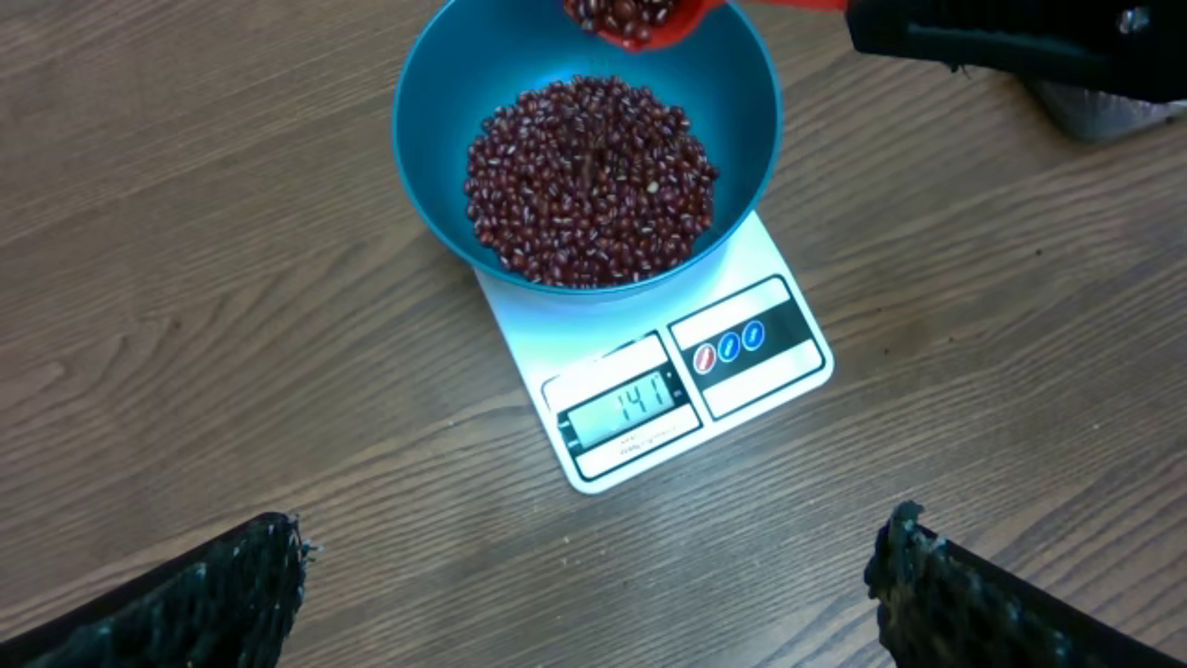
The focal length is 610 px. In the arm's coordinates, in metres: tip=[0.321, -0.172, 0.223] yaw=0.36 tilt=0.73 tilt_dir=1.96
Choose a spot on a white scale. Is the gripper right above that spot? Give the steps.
White scale: at (744, 353)
Spot straight below the gripper: (603, 517)
Error right in the image ≈ 0.074 m
Error up in the image ≈ 0.083 m
Image right, in the arm's axes = (cos(yaw), sin(yaw)) = (cos(0.36), sin(0.36)) = (0.936, 0.352)
Image up, in the arm's axes = (-sin(yaw), cos(yaw)) = (-0.352, 0.936)
Move = error right * image right + error up * image up = 0.074 * (0.936, 0.352) + 0.083 * (-0.352, 0.936) = (0.040, 0.104) m
Target = tip + move = (0.321, -0.172) + (0.040, 0.104) = (0.361, -0.068) m
Length of the move = sqrt(0.040^2 + 0.104^2) = 0.111 m
Lined up (within 0.02 m)? 0.111 >= 0.02, so no
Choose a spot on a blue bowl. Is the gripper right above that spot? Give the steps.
Blue bowl: at (431, 93)
Spot straight below the gripper: (603, 517)
Error right in the image ≈ -0.081 m
Error up in the image ≈ 0.192 m
Image right, in the arm's axes = (cos(yaw), sin(yaw)) = (cos(0.36), sin(0.36)) = (0.936, 0.352)
Image up, in the arm's axes = (-sin(yaw), cos(yaw)) = (-0.352, 0.936)
Move = error right * image right + error up * image up = -0.081 * (0.936, 0.352) + 0.192 * (-0.352, 0.936) = (-0.143, 0.151) m
Target = tip + move = (0.321, -0.172) + (-0.143, 0.151) = (0.178, -0.021) m
Length of the move = sqrt((-0.143)^2 + 0.151^2) = 0.208 m
Lined up (within 0.02 m)? 0.208 >= 0.02, so no
